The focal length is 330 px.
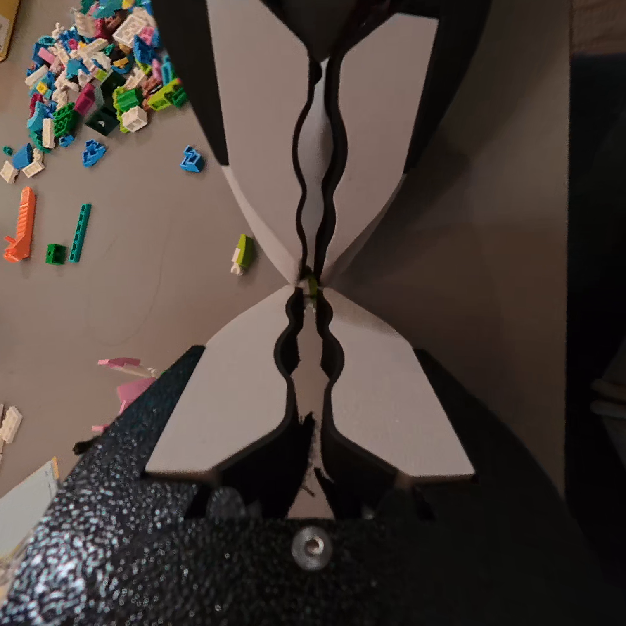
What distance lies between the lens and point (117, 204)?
24.9 cm

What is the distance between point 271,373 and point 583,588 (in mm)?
67

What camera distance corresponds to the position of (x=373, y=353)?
93 mm

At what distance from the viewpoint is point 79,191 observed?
10.83 inches

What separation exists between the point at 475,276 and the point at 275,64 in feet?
0.337

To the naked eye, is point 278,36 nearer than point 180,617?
No

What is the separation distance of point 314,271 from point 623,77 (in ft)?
0.825

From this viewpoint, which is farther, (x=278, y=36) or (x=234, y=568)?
(x=278, y=36)

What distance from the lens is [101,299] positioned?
9.52 inches

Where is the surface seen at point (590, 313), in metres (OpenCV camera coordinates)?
(0.180, 0.000, 0.218)

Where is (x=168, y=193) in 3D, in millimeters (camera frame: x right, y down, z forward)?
(-99, -82, 226)

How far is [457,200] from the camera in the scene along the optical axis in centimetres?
14.2

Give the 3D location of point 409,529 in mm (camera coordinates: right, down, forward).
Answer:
(15, 33, 51)

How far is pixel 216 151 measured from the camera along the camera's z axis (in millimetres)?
104

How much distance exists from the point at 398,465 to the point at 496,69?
16.6 centimetres

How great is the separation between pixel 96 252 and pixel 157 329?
3.81 inches

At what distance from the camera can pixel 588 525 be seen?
0.617 feet

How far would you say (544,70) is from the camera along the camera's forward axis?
13.5cm

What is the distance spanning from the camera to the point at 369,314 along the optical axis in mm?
110

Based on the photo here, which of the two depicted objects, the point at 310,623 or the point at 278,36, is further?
the point at 278,36
